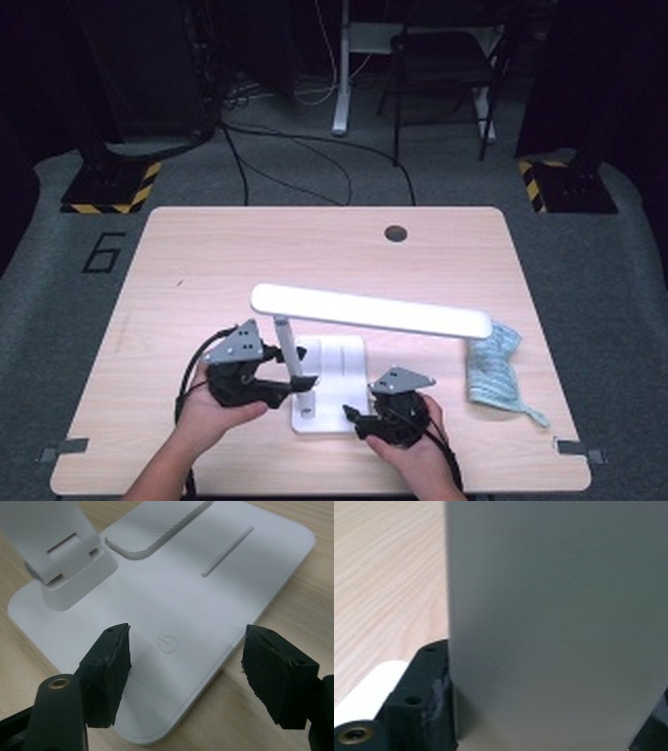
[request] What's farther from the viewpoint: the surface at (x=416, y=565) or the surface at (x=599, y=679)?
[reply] the surface at (x=416, y=565)
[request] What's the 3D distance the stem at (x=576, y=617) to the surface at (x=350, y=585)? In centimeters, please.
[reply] about 32.6 cm
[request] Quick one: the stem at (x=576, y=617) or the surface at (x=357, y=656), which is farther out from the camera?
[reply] the surface at (x=357, y=656)
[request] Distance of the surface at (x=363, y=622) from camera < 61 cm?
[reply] yes
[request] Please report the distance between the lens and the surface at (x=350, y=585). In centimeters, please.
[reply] about 35.5 cm
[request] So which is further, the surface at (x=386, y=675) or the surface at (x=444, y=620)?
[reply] the surface at (x=444, y=620)
